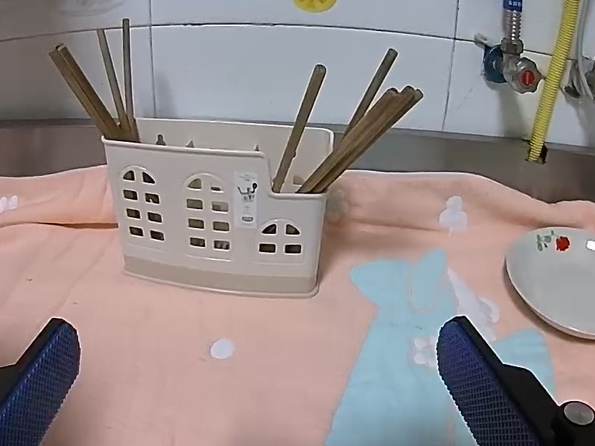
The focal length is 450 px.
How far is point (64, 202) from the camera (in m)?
0.48
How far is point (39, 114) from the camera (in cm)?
50.4
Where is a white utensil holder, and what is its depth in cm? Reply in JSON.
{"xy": [202, 216], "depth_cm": 37.1}
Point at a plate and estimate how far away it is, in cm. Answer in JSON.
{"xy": [575, 278], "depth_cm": 38.4}
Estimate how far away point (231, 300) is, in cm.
39.5
